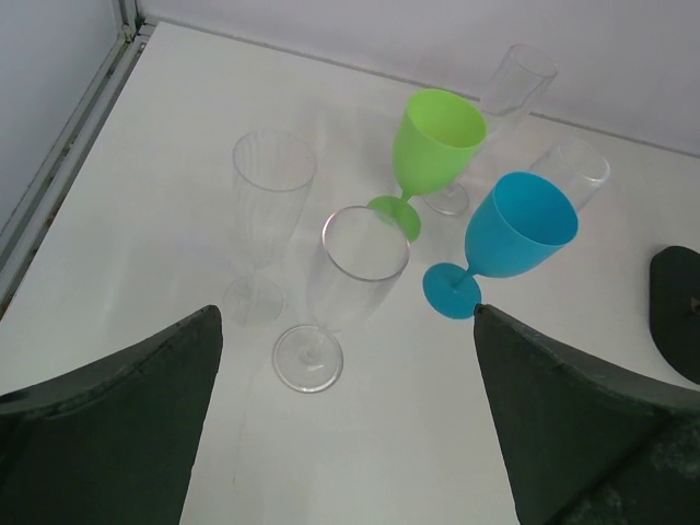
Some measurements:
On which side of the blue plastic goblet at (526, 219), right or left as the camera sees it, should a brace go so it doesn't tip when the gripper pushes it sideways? right
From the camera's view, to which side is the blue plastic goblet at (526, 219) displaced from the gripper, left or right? right
